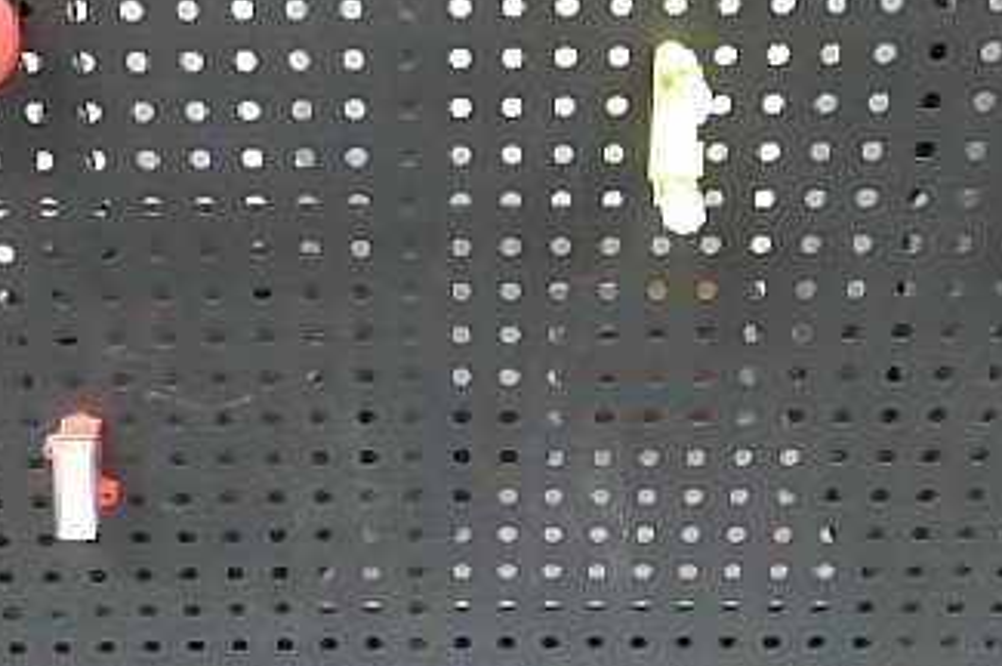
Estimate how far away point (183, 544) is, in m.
0.525
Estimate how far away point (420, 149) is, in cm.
46.4
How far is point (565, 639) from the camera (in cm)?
54.5
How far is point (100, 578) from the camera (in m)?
0.532
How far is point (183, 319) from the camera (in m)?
0.486
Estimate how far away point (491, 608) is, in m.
0.536
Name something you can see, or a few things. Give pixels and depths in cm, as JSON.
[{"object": "black perforated pegboard panel", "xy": [189, 183], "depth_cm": 46.4}]
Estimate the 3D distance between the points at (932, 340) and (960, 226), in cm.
4.0
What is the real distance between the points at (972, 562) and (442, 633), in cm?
18.9
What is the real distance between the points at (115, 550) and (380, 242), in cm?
15.1
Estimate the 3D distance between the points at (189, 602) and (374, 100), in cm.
19.9
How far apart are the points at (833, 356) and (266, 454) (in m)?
0.190
